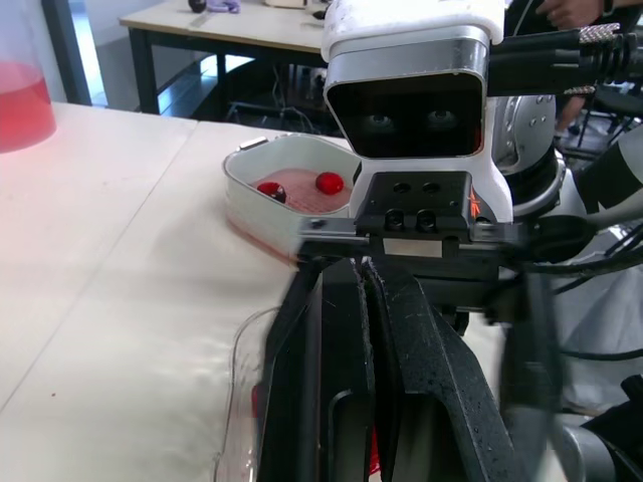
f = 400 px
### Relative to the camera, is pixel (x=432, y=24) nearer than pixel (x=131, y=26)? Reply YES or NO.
YES

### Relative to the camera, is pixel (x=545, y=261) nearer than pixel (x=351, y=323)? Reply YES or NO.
NO

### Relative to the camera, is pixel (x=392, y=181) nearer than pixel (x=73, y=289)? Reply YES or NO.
YES

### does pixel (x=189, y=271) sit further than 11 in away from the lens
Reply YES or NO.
YES

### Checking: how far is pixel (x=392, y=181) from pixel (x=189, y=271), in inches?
11.7 in

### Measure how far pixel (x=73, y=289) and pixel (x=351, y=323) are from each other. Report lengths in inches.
14.3 in

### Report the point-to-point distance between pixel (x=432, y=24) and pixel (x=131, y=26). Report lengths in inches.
49.9 in

